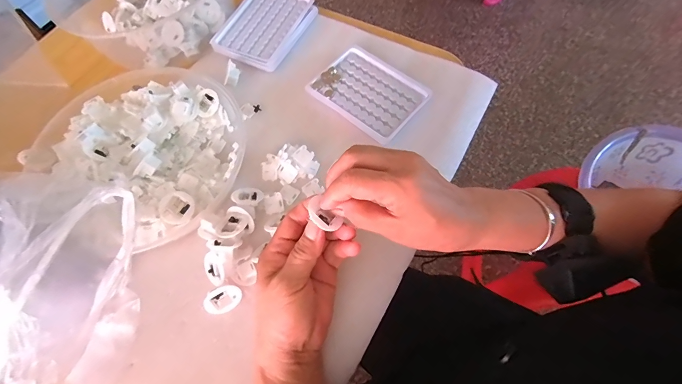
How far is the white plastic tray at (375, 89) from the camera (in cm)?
41.2
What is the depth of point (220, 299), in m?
0.304
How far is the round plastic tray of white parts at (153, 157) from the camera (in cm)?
37.5
